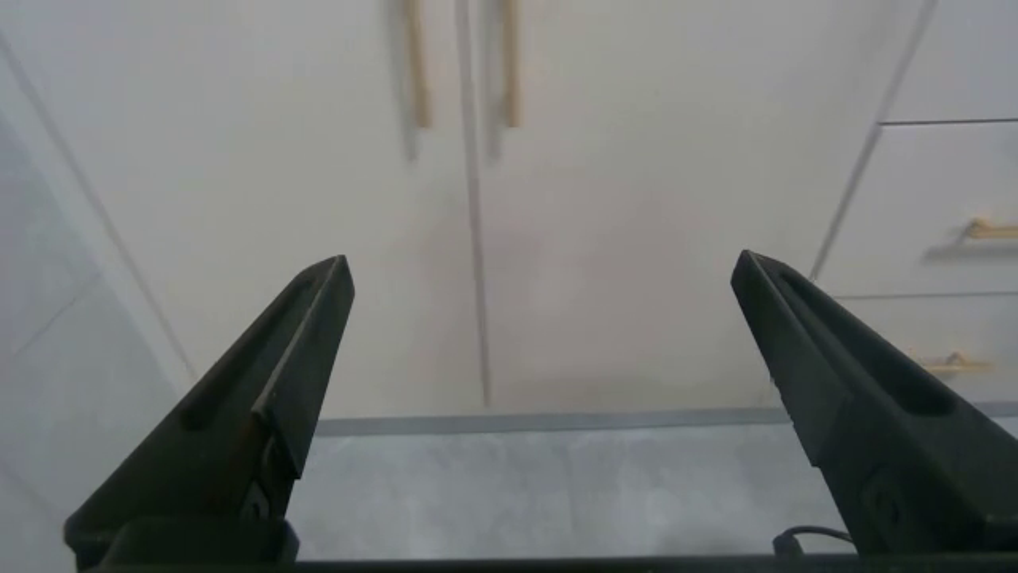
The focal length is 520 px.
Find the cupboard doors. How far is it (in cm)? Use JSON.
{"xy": [638, 207], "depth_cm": 56.6}
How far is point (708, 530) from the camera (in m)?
0.741
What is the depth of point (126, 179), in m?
0.529
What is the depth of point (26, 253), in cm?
51.2
